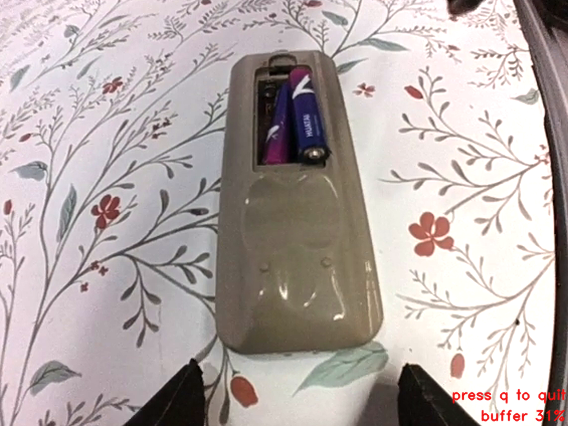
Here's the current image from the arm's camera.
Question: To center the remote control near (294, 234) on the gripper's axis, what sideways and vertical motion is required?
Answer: left by 0.2 cm, up by 3.9 cm

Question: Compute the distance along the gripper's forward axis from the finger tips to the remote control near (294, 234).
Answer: 2.2 cm

